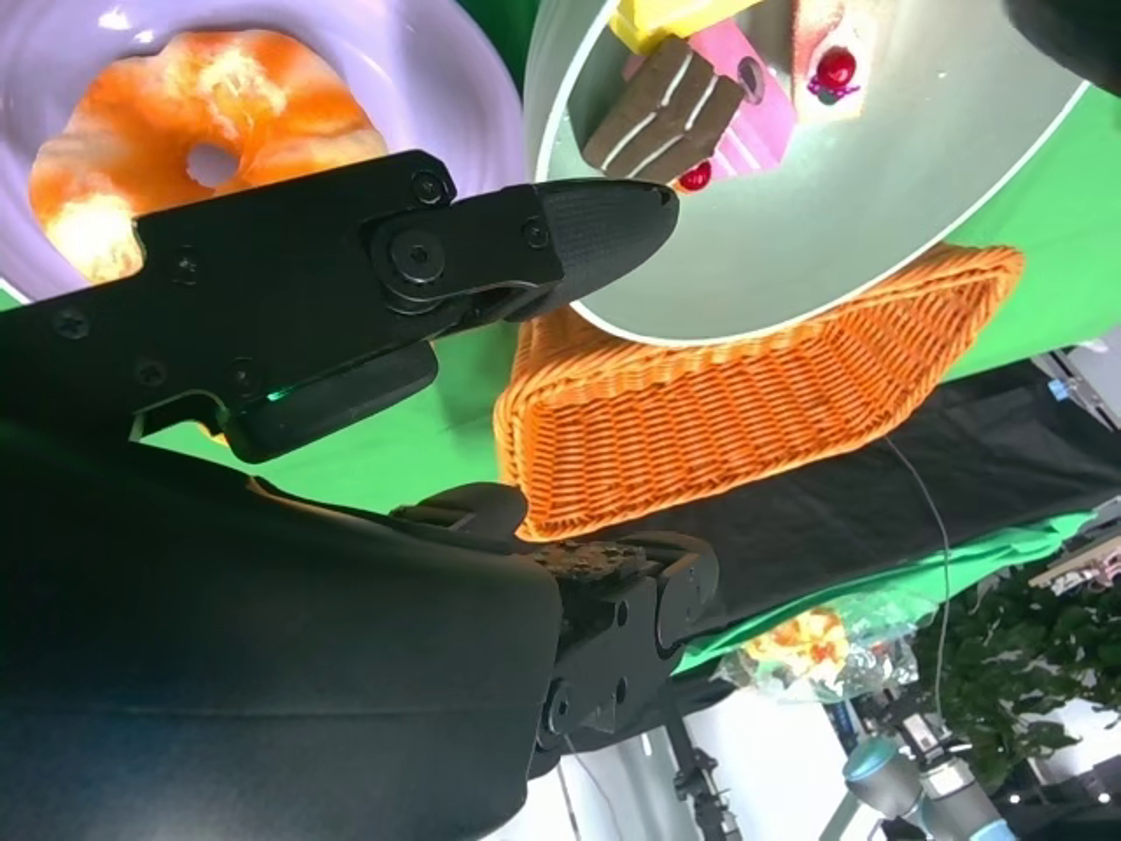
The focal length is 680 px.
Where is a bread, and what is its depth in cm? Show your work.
Position in the image: (193, 132)
Edges: (32, 211), (331, 69)
Span in pixels = √((331 - 32)² + (211 - 69)²) = 331 px
Actual span ≈ 9.7 cm
Depth = focal length · actual span / span in pixels = 680 · 9.7 / 331 = 19.9 cm
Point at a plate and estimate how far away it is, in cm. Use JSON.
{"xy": [421, 70], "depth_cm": 23.8}
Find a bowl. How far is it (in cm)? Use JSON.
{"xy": [876, 228], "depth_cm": 29.0}
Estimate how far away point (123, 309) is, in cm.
6.6
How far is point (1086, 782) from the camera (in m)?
4.711
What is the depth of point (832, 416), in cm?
48.9
